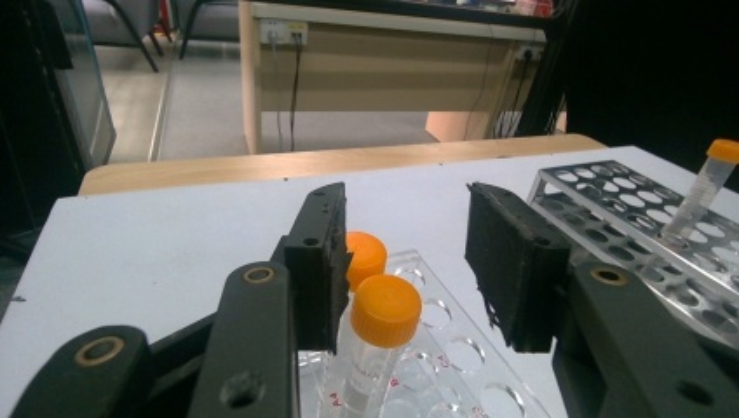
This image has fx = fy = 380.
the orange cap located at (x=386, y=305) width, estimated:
20mm
